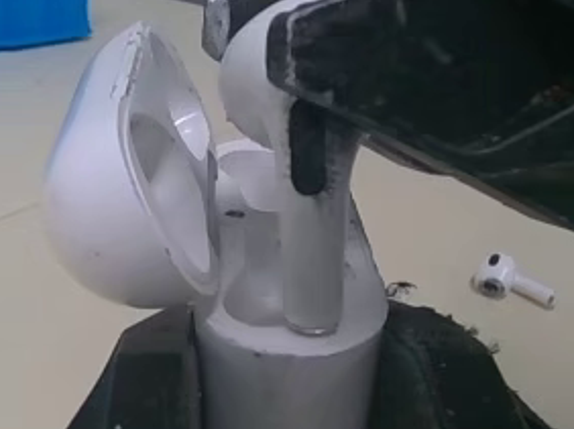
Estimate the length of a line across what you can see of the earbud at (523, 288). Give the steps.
True span ≈ 2.9 cm
Edge pixels: (482, 268), (553, 304)
Apparent span = sqrt((553 - 482)^2 + (304 - 268)^2) = 80 px
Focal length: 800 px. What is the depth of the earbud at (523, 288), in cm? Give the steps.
Depth = focal length * true span / apparent span = 800 * 2.9 / 80 = 29.0 cm
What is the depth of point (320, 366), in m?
0.08
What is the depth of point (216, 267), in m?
0.08
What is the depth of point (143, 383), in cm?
7.2
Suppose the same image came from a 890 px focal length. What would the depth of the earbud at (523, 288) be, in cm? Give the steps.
Depth = focal length * true span / apparent span = 890 * 2.9 / 80 = 32.3 cm
